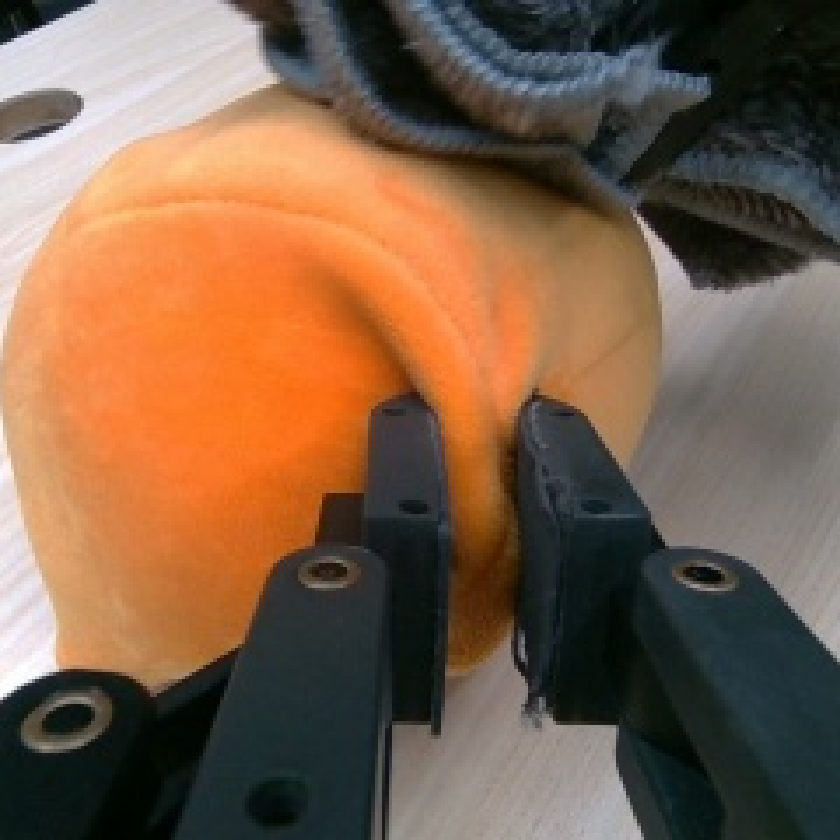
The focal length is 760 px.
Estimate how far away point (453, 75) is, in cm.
11.5
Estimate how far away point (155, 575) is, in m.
0.110
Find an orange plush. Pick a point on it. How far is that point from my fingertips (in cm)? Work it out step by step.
Where the fingertips would meet: at (471, 470), depth ≈ 11.4 cm
Orange plush: at (288, 271), depth ≈ 9.7 cm
Forward = object depth − fingertip depth = 9.7 − 11.4 = -1.7 cm
Right of the fingertips ≈ -2.5 cm
Down from the fingertips ≈ -2.6 cm
Total distance = √(forward² + right² + down²) = √((-1.7)² + (-2.5)² + (-2.6)²) = 4.0 cm
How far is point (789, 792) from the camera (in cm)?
4.8
